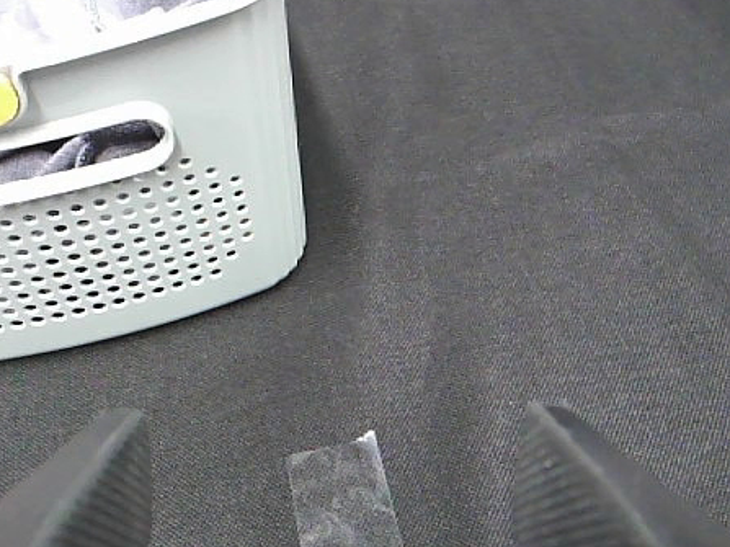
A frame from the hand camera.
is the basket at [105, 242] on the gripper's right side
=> No.
